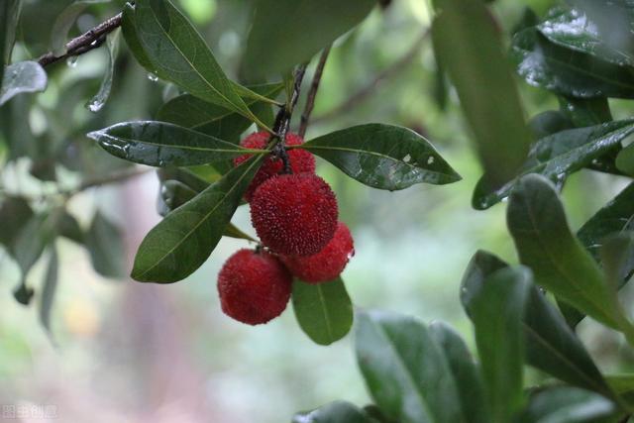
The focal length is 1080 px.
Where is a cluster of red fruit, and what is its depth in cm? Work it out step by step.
Position in the image: (283, 237)
Edge pixels: (260, 322), (301, 140)
Size in pixels = sqrt((301 - 260)^2 + (322 - 140)^2) = 187 px
Actual size ≈ 5.6 cm
Distance = focal length * actual size / size in pixels = 1080 * 5.6 / 187 = 32.3 cm
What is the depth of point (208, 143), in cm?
30.8
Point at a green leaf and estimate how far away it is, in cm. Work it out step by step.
Position in the image: (165, 145)
Edge pixels: (88, 135), (264, 153)
Size in pixels = sqrt((264 - 88)^2 + (153 - 135)^2) = 177 px
Actual size ≈ 4.9 cm
Distance = focal length * actual size / size in pixels = 1080 * 4.9 / 177 = 29.9 cm
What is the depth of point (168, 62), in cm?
29.0
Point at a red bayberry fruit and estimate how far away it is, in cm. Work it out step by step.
Position in the image: (294, 214)
Edge pixels: (251, 205), (336, 222)
Size in pixels = sqrt((336 - 251)^2 + (222 - 205)^2) = 87 px
Actual size ≈ 2.5 cm
Distance = focal length * actual size / size in pixels = 1080 * 2.5 / 87 = 31.0 cm
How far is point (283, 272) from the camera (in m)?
0.34
